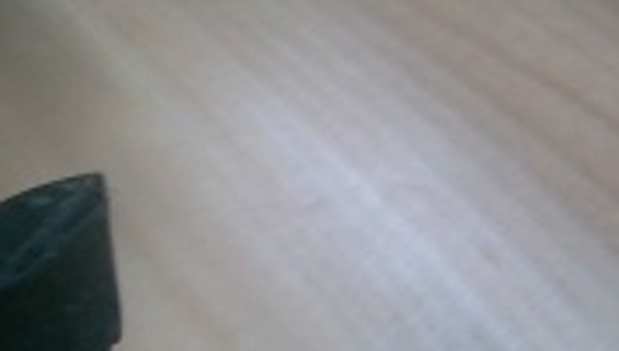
Camera-to-spot at <286, 112> range (cm)? Round it. Answer in JSON. Answer: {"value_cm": 19}
Camera-to-spot at <554, 60> range (cm)? Round it. Answer in JSON. Answer: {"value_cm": 19}
Camera-to-spot at <19, 161> range (cm)? Round it. Answer in JSON. Answer: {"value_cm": 19}
Camera-to-spot at <450, 15> range (cm)? Round it. Answer in JSON. Answer: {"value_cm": 20}
